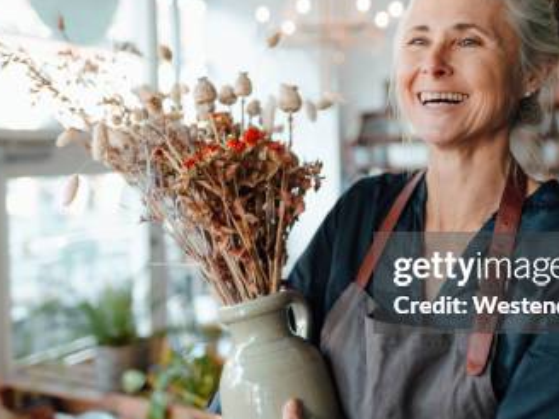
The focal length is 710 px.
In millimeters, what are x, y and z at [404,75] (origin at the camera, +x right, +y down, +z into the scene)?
(180, -192, 1006)

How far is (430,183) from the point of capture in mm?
1081

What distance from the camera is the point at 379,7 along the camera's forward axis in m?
5.88

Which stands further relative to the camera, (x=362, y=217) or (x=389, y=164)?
(x=389, y=164)

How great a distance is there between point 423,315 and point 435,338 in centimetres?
6

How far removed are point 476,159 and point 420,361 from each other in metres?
0.30

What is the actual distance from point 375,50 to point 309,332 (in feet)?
9.87

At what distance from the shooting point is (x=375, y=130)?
5.95m

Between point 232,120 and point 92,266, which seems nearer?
point 232,120

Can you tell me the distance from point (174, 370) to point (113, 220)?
1293mm

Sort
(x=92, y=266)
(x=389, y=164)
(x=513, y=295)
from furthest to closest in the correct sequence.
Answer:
(x=389, y=164) → (x=92, y=266) → (x=513, y=295)

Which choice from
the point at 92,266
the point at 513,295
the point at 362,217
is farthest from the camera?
the point at 92,266

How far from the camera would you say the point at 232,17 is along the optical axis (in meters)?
6.23

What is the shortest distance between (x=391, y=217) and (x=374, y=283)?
11cm

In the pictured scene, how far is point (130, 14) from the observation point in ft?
11.0

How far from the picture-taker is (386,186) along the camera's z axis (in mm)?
1156

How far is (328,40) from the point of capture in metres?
3.96

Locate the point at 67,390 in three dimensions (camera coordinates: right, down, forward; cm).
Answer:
(-74, 63, 251)

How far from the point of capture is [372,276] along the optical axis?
1047 mm

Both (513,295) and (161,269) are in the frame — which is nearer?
(513,295)

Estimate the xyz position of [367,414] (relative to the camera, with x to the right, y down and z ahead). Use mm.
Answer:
(117, 273, 965)

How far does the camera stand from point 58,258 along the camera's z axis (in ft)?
10.1

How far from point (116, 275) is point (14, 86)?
1.07 m
